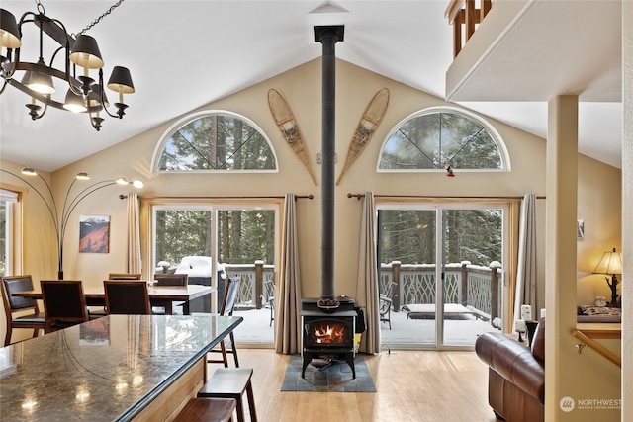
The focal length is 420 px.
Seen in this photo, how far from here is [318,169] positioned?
17.4 ft

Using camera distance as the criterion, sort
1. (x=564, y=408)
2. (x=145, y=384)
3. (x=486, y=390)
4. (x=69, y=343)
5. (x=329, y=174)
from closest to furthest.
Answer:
(x=145, y=384), (x=69, y=343), (x=564, y=408), (x=486, y=390), (x=329, y=174)

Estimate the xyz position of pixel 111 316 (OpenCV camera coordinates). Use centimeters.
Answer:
(-131, 67, 267)

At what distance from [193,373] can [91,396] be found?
3.55 feet

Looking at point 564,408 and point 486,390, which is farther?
point 486,390

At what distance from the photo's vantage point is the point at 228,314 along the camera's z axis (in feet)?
15.5

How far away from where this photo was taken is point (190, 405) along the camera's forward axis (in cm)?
193

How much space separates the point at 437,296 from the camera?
5.38 m

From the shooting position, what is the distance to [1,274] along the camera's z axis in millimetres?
4859

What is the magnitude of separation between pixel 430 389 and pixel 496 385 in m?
0.75

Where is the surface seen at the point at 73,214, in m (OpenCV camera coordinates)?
(-3.17, 0.05, 5.48)

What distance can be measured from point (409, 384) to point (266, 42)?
3.74 m

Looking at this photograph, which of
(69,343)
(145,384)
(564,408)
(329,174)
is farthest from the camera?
(329,174)

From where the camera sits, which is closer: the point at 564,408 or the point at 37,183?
the point at 564,408

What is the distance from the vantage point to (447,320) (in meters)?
5.41

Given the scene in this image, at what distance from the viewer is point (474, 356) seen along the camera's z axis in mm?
5121

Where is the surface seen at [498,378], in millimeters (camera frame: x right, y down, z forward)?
(1466, 1343, 3367)

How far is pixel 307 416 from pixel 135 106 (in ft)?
11.8

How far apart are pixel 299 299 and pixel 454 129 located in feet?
9.70

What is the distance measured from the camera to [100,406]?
50.2 inches

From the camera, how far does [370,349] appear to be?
510cm

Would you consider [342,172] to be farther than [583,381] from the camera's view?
Yes

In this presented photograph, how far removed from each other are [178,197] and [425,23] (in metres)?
3.56
